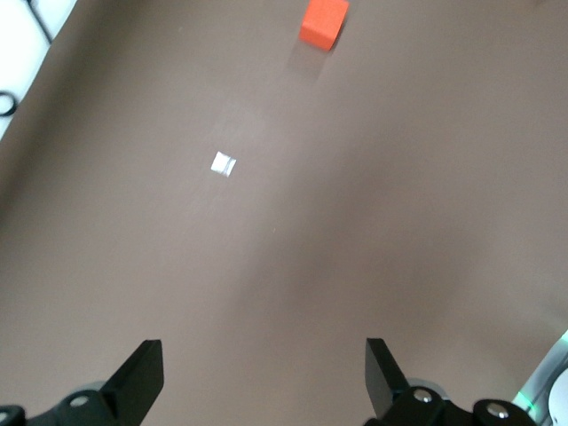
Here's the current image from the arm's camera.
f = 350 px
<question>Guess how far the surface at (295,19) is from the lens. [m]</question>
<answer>The camera is 0.495 m from the surface at (295,19).</answer>
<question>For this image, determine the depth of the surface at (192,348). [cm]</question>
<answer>Estimated at 54.6 cm.</answer>
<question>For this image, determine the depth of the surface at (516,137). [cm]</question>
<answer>About 53.8 cm.</answer>
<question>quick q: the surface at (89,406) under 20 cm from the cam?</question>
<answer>Yes</answer>
